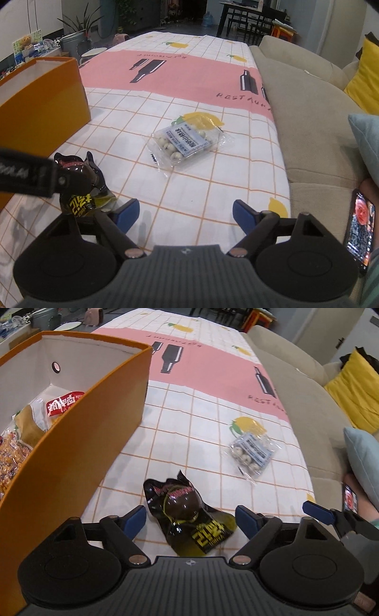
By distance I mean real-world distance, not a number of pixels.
Euclidean pixel (122, 59)–pixel (294, 180):
53.6 centimeters
depth at pixel (187, 98):
31.1 centimeters
camera range to pixel (53, 119):
18.7 centimeters
